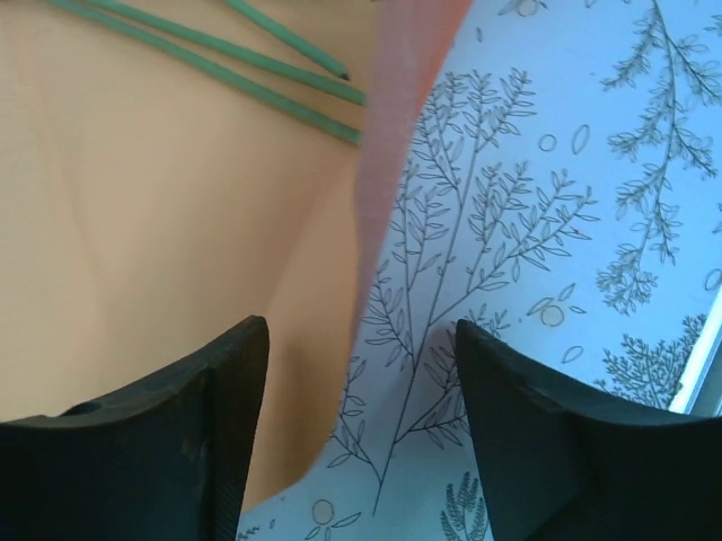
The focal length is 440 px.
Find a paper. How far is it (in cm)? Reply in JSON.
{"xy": [557, 216], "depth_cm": 15.6}
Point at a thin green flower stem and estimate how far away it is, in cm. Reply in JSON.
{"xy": [264, 95], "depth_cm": 18.4}
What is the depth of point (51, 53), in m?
0.210
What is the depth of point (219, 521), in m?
0.099
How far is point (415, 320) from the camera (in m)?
0.160
